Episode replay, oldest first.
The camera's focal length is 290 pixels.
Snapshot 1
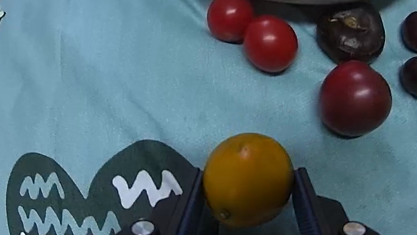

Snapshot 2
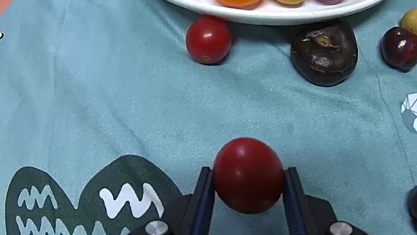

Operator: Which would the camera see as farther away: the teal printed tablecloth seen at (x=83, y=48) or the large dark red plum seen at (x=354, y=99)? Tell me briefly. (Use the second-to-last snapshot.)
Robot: Probably the teal printed tablecloth.
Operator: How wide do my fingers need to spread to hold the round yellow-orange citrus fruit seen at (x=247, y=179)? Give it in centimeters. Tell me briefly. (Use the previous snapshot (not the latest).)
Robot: Approximately 3.5 cm.
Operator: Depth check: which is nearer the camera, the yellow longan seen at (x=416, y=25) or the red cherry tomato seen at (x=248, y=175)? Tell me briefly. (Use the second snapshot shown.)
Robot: The red cherry tomato is closest.
